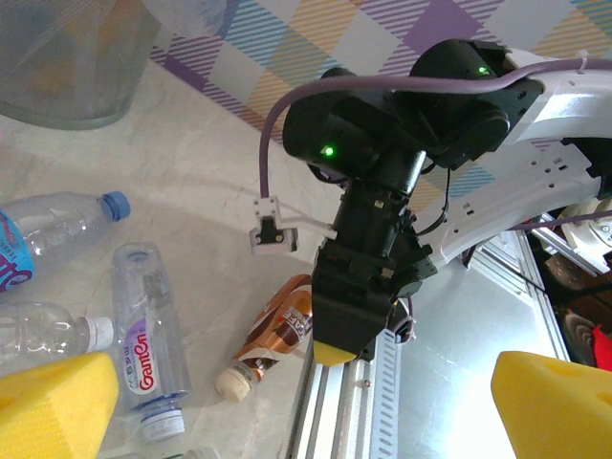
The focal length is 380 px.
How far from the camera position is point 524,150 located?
0.693 m

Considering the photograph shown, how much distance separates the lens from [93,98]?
0.458 metres

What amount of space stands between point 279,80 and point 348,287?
0.544 meters

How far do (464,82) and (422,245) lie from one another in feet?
0.789

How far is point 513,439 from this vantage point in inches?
3.41

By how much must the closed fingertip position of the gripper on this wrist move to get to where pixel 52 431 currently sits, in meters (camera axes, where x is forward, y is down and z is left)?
(-0.023, 0.003, 0.048)

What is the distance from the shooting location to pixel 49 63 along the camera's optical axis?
39.8cm

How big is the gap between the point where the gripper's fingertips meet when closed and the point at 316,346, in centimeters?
20.3

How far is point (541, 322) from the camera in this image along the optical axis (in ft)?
2.727

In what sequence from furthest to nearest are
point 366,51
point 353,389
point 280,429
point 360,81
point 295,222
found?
point 366,51 > point 353,389 > point 280,429 > point 295,222 > point 360,81

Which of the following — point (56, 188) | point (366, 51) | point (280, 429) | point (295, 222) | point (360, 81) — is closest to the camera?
point (360, 81)

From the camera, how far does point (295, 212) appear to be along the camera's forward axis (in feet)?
1.999

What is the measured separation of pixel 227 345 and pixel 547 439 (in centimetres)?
37.4

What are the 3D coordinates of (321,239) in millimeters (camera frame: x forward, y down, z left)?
(608, 14, -34)

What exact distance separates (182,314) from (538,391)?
1.253ft

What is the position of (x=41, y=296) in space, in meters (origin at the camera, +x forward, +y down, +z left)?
(0.346, 0.062, 0.241)

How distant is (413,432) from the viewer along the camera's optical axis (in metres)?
0.475

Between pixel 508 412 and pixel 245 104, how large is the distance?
74.7 cm

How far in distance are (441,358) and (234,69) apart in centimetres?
62.8

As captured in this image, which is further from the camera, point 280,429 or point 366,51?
point 366,51

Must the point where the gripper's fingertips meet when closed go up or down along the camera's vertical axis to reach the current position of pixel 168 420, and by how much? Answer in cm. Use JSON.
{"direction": "down", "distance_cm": 12.0}

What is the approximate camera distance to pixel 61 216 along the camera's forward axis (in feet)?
1.132

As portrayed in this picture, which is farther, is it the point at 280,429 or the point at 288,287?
the point at 288,287

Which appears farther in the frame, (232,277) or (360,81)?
(232,277)

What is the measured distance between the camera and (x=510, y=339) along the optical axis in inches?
28.41

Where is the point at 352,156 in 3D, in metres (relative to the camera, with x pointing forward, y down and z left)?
(0.278, -0.055, -0.038)

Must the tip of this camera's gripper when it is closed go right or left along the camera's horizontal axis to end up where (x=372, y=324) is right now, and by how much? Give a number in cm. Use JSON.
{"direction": "right", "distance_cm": 5.2}
